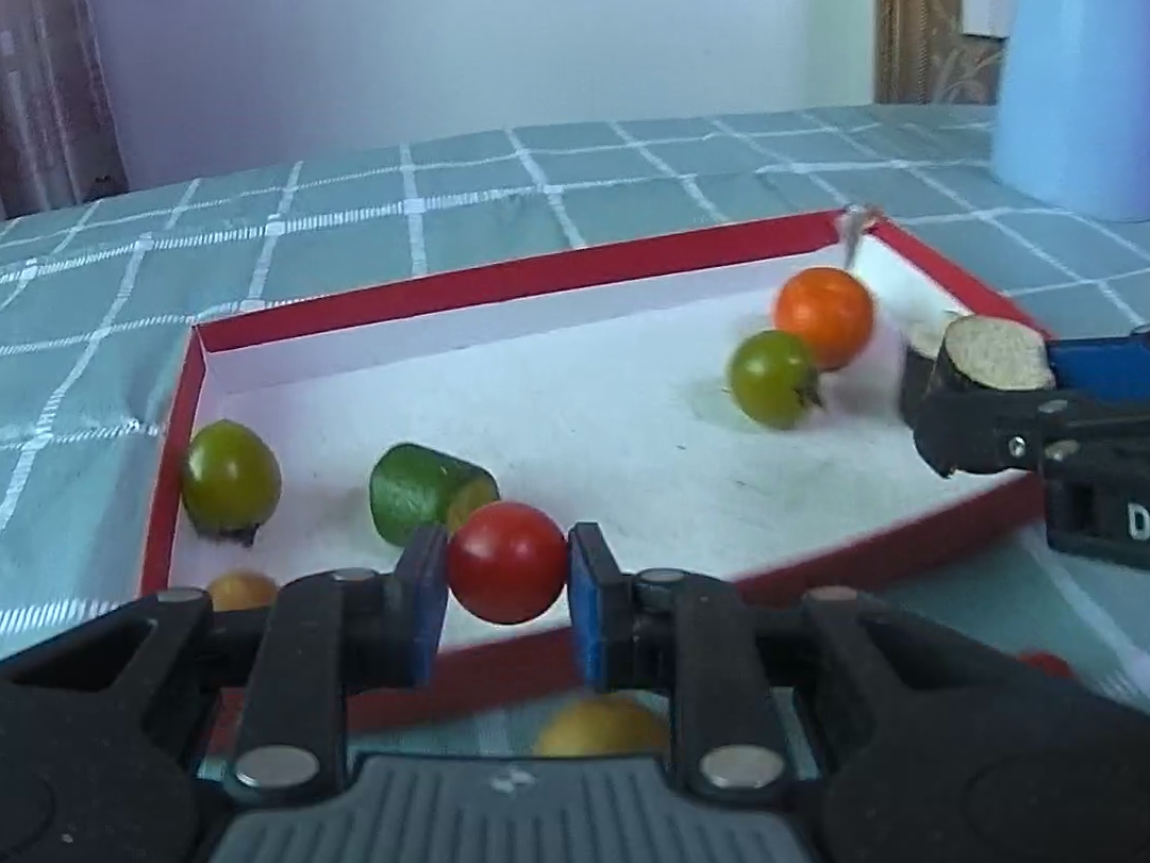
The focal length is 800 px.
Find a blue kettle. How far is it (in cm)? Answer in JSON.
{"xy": [1085, 83], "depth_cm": 43.1}
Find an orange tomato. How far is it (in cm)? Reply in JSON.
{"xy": [826, 304], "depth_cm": 30.2}
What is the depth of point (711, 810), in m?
0.055
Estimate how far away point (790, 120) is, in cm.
67.1
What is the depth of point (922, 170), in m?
0.536
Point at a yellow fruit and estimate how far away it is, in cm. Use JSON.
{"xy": [595, 727], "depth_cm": 15.9}
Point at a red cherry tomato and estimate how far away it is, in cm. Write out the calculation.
Position in the image: (506, 574)
Endpoints: (464, 607), (551, 520)
Size in pixels = sqrt((551 - 464)^2 + (607 - 520)^2) = 123 px
Real size ≈ 2.3 cm
Distance = focal length * real size / size in pixels = 800 * 2.3 / 123 = 15.0 cm
